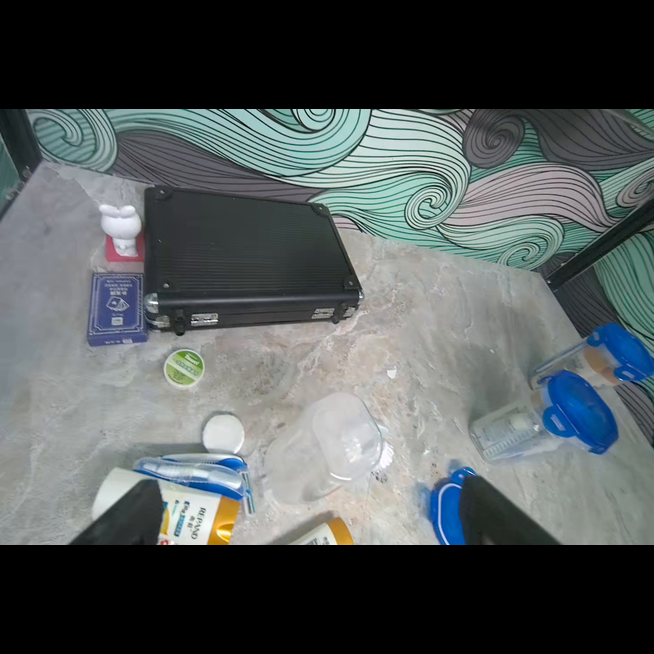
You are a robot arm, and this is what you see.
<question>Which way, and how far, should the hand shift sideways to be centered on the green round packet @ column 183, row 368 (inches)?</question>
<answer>left 6.0 inches</answer>
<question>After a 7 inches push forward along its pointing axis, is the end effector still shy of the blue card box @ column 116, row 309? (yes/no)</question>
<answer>yes</answer>
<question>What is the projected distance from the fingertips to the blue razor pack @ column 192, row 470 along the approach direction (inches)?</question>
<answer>5.1 inches</answer>
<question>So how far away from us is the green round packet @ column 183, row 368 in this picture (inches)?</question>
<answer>14.4 inches</answer>
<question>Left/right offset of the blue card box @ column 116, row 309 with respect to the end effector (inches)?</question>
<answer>left 9.2 inches</answer>
